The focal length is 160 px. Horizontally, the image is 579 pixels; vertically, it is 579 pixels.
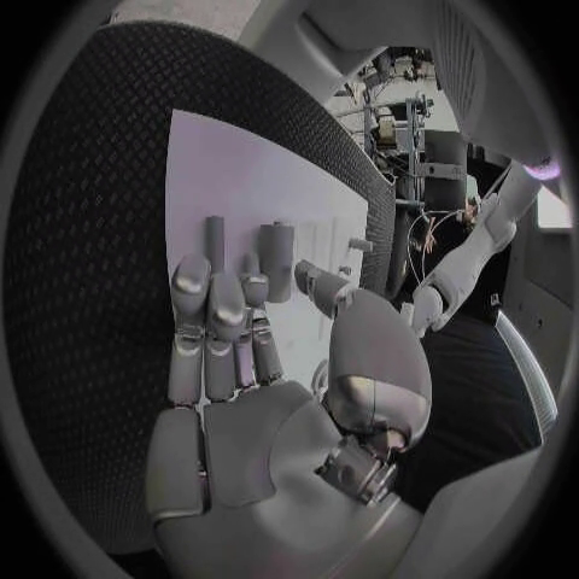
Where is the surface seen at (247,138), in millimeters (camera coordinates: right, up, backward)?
(-37, 114, -128)

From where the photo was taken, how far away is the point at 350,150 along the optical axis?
0.838ft

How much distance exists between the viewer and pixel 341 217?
0.262 m

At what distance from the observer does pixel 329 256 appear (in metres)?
0.254

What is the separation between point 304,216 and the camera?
0.654ft

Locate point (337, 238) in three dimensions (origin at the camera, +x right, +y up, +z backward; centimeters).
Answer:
(8.3, 6.5, -25.7)

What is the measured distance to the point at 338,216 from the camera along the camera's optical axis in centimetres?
25.4

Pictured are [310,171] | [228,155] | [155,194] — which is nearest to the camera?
[155,194]

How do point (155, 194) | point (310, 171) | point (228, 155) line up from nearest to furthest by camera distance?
point (155, 194) → point (228, 155) → point (310, 171)

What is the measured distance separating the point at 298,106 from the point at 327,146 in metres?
0.070

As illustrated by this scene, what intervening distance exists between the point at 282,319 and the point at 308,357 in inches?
4.09

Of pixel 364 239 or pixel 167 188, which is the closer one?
pixel 167 188

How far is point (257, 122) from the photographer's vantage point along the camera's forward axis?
0.426 ft

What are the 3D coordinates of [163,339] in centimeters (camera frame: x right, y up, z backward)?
(-10.6, -3.6, -11.3)

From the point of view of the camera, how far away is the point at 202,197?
0.114m

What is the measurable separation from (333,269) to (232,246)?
17.7cm

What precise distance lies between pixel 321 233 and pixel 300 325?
0.112 m

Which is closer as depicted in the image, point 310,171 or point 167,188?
point 167,188

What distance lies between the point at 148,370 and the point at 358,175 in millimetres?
414

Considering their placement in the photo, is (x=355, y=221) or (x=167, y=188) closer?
(x=167, y=188)

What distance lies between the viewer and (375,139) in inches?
38.09

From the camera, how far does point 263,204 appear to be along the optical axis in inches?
6.15
